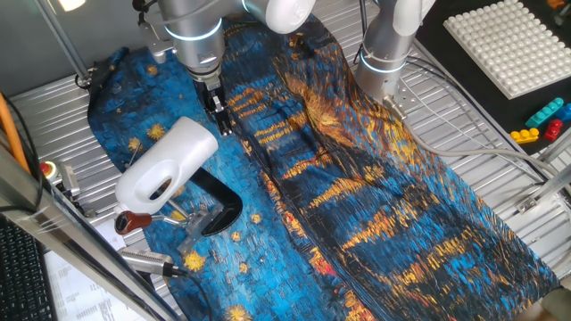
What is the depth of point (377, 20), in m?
1.00
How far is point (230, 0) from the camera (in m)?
0.68
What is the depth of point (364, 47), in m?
1.10
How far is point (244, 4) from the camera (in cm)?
68.9
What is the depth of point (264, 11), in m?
0.66
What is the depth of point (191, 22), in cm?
67.7
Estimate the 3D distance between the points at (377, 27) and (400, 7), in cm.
10.6
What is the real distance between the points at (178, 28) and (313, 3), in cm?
22.9
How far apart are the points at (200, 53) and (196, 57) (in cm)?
1.1
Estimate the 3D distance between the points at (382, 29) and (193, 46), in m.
0.50
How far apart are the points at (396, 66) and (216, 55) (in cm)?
54.3
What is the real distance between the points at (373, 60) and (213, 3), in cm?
54.7
